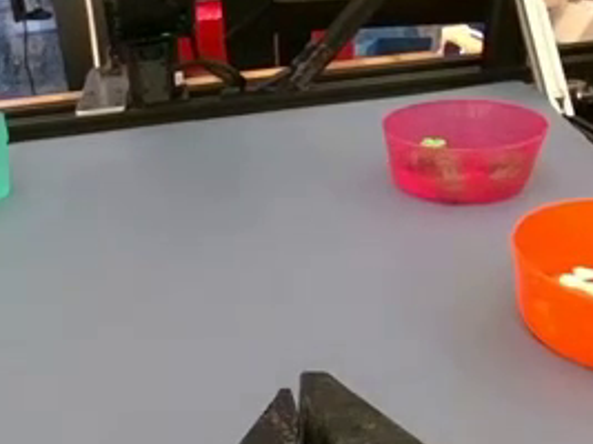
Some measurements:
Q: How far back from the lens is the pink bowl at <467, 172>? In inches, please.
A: Roughly 20.5 in.
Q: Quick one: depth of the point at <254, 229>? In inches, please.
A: About 20.2 in.
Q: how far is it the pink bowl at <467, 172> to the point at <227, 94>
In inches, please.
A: Somewhere around 12.6 in.
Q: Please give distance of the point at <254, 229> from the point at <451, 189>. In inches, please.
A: approx 5.6 in
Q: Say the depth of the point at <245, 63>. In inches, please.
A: I'd estimate 43.8 in.
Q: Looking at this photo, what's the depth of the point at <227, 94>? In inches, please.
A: The camera is 29.8 in from the point at <227, 94>.
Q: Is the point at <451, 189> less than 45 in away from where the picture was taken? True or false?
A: True.
